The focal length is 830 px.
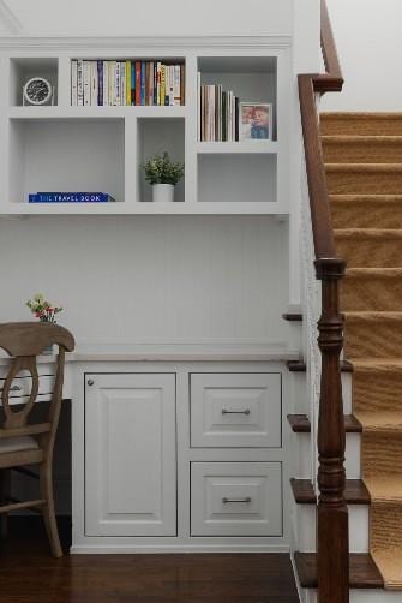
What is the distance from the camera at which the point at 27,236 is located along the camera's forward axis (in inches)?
157

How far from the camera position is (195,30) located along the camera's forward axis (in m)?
4.00

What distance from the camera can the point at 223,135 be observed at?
11.9ft

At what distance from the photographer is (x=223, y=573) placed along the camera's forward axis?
307cm

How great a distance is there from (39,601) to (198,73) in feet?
7.30

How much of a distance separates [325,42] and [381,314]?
1.65 m

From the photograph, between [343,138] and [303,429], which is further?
[343,138]

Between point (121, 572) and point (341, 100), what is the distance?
3222 millimetres

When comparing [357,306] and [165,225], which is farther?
[165,225]

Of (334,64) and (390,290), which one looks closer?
(390,290)

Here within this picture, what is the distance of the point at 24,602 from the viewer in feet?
9.12

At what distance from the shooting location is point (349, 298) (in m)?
3.22

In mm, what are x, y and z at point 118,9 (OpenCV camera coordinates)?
(-403, -1422, 4002)

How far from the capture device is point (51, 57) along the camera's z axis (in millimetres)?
3627

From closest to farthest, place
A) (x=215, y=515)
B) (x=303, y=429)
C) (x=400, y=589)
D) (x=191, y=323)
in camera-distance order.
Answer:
(x=400, y=589) → (x=303, y=429) → (x=215, y=515) → (x=191, y=323)

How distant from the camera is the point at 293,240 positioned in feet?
11.3

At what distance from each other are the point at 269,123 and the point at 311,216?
1.15 m

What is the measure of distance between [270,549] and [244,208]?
1.41 m

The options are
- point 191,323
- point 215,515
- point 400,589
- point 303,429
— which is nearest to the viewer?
point 400,589

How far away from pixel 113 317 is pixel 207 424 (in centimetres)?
87

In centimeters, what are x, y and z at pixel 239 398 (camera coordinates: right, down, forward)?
(16, 39, 337)

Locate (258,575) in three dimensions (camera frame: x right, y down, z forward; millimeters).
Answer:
(208, 988, 3033)

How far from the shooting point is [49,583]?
9.77 ft
